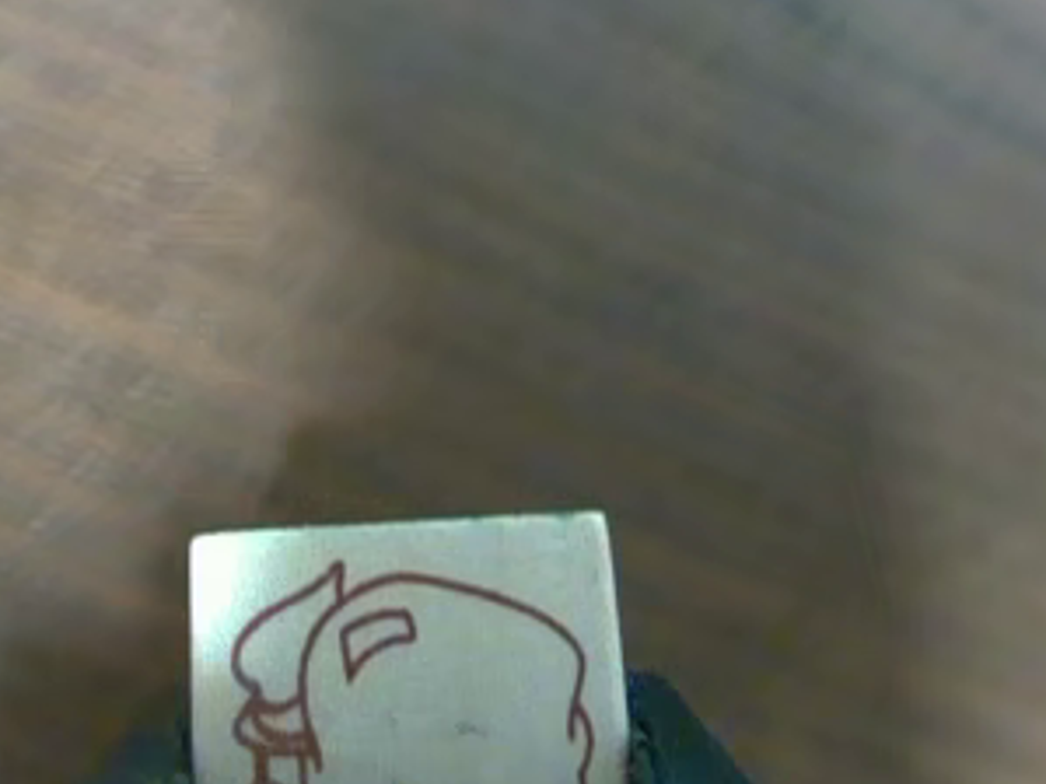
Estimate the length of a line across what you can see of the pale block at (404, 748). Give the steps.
True size ≈ 3.0 cm
Endpoints: (193, 756), (623, 740)
Apparent size = √((623 − 193)² + (756 − 740)²) = 430 px
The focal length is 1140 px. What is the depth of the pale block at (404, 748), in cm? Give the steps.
Distance = focal length × true size ÷ apparent size = 1140 × 3.0 ÷ 430 = 8.0 cm
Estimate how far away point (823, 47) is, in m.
0.137
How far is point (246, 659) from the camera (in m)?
0.081
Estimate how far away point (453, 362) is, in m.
0.118
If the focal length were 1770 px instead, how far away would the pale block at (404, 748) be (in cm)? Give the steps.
Distance = focal length × true size ÷ apparent size = 1770 × 3.0 ÷ 430 = 12.3 cm
